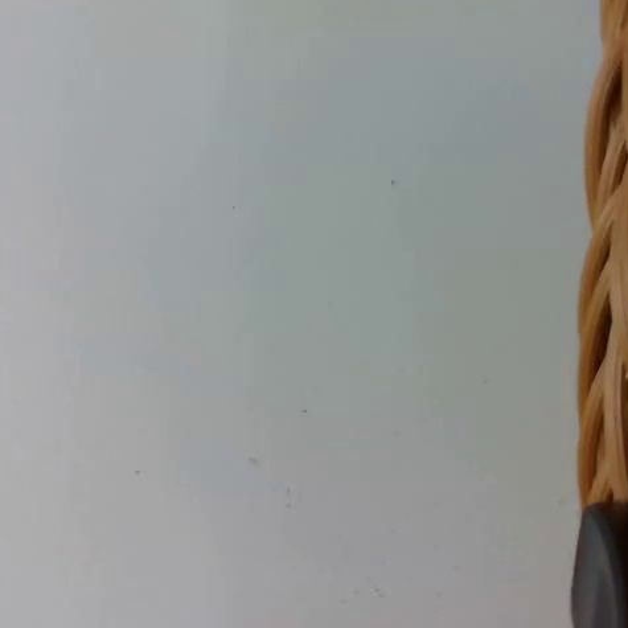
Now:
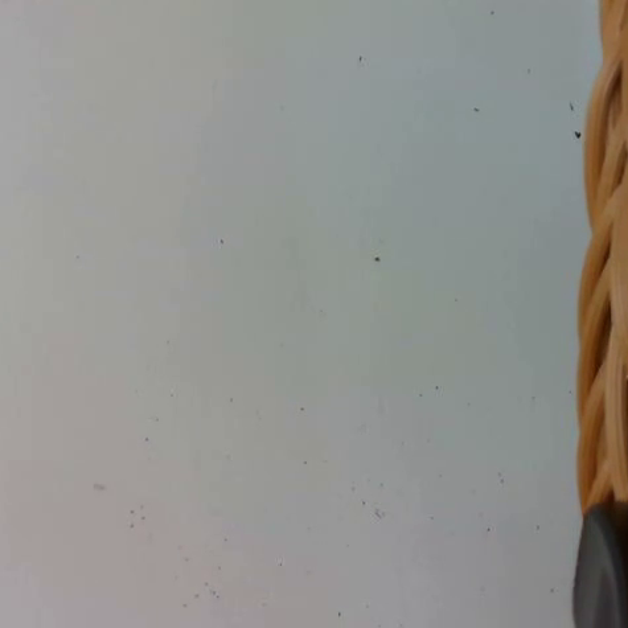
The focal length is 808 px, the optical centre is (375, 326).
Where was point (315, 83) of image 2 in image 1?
out of view
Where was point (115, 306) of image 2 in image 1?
[272, 254]
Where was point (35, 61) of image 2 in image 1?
out of view
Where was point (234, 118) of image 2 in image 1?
[406, 31]
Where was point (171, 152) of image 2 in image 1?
[333, 77]
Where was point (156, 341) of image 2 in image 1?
[316, 294]
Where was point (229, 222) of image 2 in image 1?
[399, 155]
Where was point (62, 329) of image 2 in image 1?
[217, 280]
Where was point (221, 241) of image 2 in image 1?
[390, 177]
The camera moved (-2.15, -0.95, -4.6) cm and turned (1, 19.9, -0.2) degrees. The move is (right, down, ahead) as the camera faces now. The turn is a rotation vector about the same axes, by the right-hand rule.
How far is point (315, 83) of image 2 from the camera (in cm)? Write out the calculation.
In image 1: out of view, so can't triangulate
Depth ~ 26.2 cm
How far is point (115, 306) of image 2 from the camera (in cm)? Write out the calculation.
In image 1: (272, 254)
Lens distortion: small
With the camera's turn undone = (272, 254) rotated by (-1, -19.9, 0.2) degrees = (-39, 260)
Disparity in x = -39 - 115 = -154 px
Pixels from centre = -39 - 375 = -414 px
Depth = (focal length * move right - pixels from centre * move ahead) / disparity = (808 * (-2.15) - (-414) * (-4.6)) / (-154) = (-1737.2 - 1904.4) / (-154) = -3641.6 / (-154) = 23.6 cm
